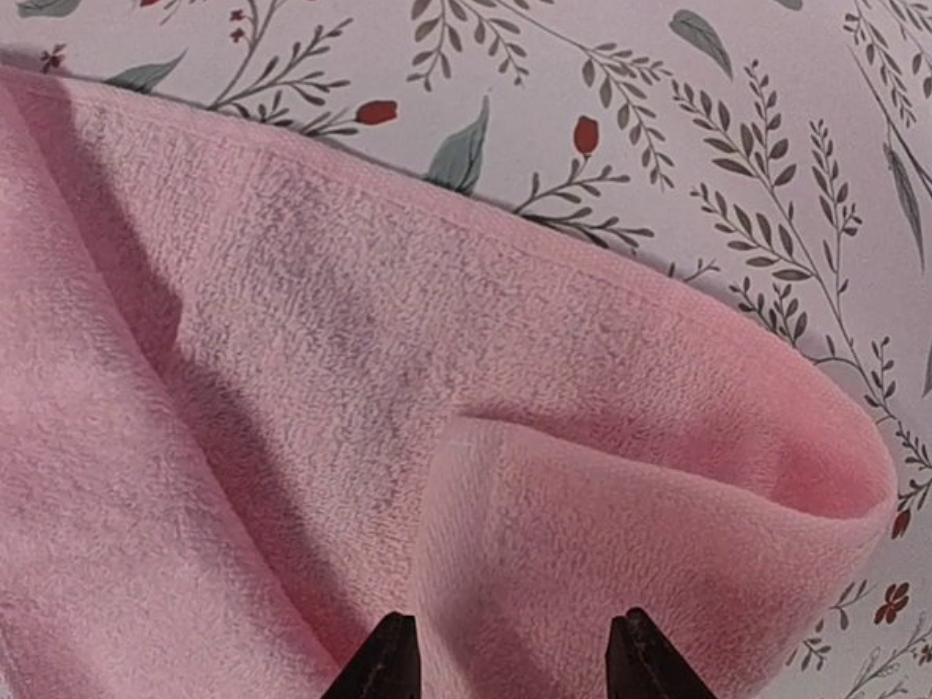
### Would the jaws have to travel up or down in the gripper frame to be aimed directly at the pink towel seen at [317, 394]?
up

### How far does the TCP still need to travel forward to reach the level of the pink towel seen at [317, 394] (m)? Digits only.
0.037

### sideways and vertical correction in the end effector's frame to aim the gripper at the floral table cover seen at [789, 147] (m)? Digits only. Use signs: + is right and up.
(0.077, 0.087)

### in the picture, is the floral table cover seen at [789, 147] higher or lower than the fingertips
Higher.

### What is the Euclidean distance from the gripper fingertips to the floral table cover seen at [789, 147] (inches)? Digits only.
5.5

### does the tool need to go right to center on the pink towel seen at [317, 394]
No.

